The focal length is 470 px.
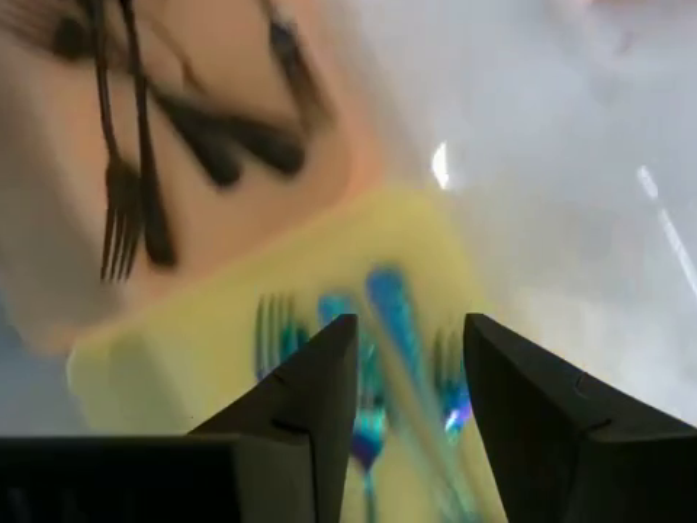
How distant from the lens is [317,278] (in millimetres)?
244

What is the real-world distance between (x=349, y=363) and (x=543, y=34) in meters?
0.18

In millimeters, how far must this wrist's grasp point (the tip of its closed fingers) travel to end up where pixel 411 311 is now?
123

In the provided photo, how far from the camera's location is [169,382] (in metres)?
0.28

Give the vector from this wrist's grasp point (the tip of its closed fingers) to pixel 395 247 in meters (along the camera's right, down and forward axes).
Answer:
(0.006, -0.025, 0.120)

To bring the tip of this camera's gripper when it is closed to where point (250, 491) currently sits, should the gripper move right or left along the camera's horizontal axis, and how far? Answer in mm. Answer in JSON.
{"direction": "left", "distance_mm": 25}

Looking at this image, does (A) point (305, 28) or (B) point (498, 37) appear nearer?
(B) point (498, 37)

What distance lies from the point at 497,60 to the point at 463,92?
1.9 centimetres

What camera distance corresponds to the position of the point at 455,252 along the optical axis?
220 mm

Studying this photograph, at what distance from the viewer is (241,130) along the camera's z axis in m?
0.25

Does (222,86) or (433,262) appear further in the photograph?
(222,86)

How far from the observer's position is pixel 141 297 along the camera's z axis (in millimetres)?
283

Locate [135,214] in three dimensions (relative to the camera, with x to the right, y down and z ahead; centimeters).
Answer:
(-12.1, -2.7, 27.8)

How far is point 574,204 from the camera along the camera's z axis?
0.655 feet

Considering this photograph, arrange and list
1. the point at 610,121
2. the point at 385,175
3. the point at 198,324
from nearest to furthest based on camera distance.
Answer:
the point at 610,121
the point at 385,175
the point at 198,324

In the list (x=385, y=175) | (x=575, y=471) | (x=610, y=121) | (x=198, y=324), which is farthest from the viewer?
(x=198, y=324)

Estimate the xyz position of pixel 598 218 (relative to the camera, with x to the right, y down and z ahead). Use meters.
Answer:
(0.108, -0.018, 0.197)

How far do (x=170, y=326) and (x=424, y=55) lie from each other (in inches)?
7.85

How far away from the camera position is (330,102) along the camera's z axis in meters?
0.23

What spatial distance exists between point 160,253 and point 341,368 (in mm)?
225

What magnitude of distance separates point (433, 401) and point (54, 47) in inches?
11.38

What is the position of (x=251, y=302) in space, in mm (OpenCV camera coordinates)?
(-51, 22, 259)

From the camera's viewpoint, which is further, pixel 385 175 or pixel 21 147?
pixel 21 147

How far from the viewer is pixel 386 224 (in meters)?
0.23

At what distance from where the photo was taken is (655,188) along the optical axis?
7.41 inches

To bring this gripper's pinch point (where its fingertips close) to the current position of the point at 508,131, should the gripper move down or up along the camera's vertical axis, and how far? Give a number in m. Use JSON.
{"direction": "up", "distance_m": 0.075}

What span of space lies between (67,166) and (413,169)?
0.682 feet
